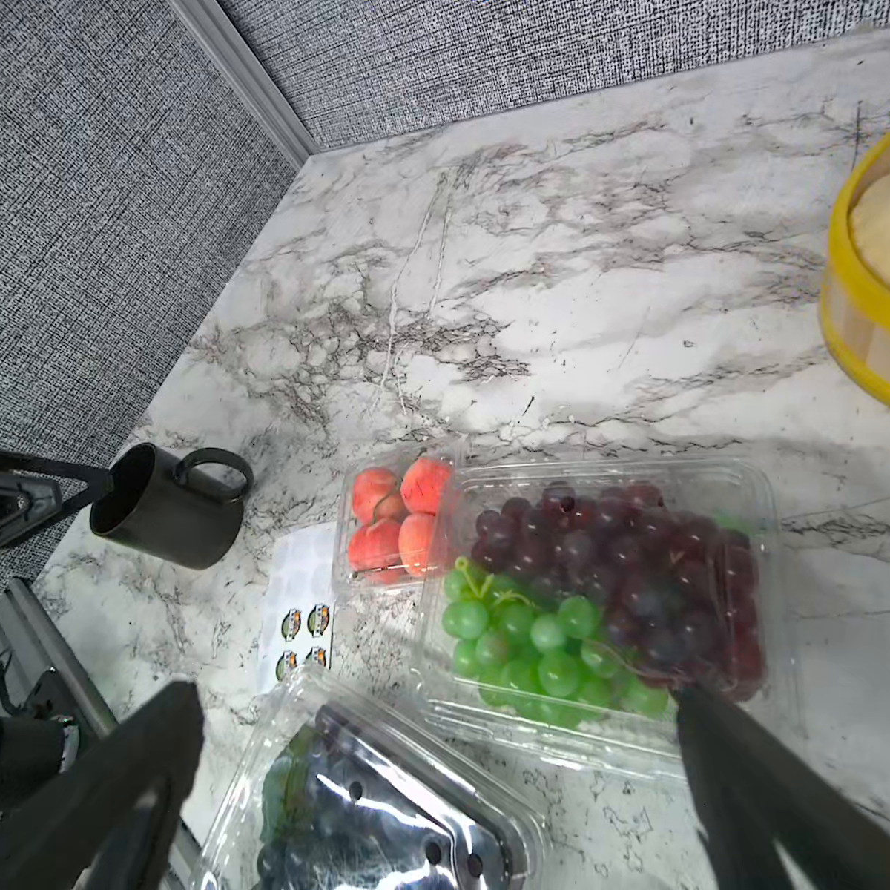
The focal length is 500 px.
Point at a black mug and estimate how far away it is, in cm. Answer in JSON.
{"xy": [167, 509], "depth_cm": 43.5}
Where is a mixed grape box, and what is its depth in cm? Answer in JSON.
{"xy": [601, 587], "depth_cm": 23.4}
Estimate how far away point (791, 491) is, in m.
0.276
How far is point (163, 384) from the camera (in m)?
0.727
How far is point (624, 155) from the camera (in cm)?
46.5
